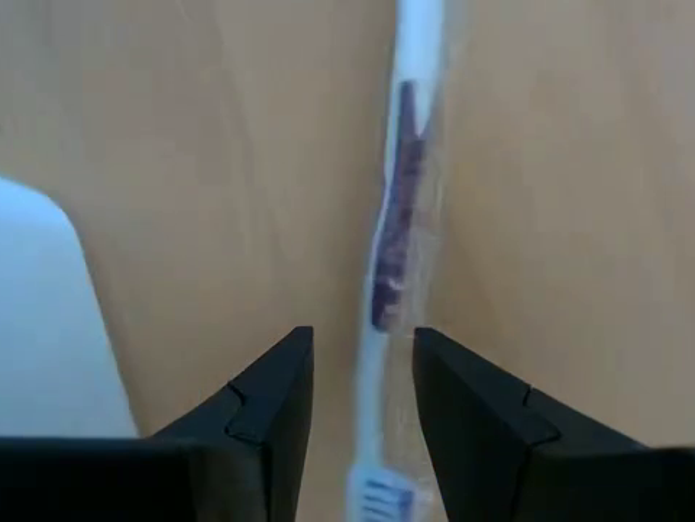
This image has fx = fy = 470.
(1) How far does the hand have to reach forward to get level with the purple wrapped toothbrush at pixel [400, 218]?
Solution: About 21 millimeters along the axis.
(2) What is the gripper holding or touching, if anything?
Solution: Nothing; its jaws are open.
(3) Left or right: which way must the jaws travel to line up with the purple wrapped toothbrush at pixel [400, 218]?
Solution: Right, judging by the image.
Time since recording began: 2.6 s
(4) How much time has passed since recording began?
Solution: 2.6 seconds have passed since recording began.
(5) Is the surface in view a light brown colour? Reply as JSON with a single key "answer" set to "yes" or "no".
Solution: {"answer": "yes"}
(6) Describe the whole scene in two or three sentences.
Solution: Two black gripper fingers reach in from the bottom of the view over a light brown, wood-like surface. Between and beyond them lies a white and purple toothbrush in clear wrapping, with its bristles towards the gripper. Part of a pale, round-cornered object shows at the left edge.
